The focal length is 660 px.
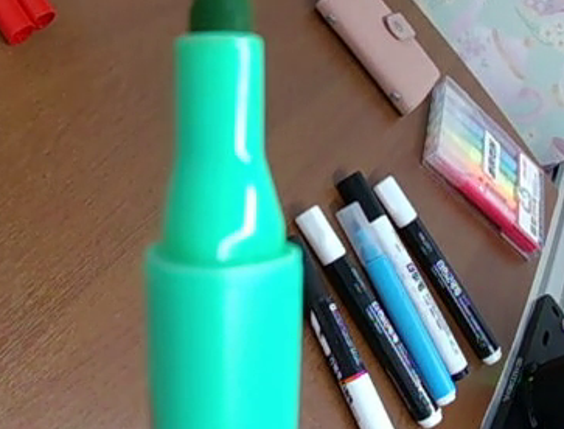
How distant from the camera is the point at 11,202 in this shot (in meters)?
0.266

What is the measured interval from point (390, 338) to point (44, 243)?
19.3cm

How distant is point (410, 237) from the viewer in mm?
410

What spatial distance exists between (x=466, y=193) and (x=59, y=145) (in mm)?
306

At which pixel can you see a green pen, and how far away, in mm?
(221, 300), 50 mm

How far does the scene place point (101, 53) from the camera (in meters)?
0.329

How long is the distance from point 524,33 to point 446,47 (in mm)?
102

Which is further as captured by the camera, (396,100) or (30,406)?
(396,100)

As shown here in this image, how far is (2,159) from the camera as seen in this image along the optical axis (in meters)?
0.271

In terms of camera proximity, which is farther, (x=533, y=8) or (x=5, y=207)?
(x=533, y=8)

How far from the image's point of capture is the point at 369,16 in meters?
0.483

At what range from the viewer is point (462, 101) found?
1.697 feet

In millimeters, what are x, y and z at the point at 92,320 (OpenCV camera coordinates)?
(-80, 46, 268)

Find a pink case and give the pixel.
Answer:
(379, 41)

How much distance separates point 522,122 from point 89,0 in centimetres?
48.6

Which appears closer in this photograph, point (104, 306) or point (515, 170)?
point (104, 306)

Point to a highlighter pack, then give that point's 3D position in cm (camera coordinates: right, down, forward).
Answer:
(485, 162), at (16.1, -3.9, 50.0)

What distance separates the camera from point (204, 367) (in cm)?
5.1

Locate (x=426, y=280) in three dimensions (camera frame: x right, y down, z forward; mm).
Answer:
(92, 43, 412)

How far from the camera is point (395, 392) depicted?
0.357 metres
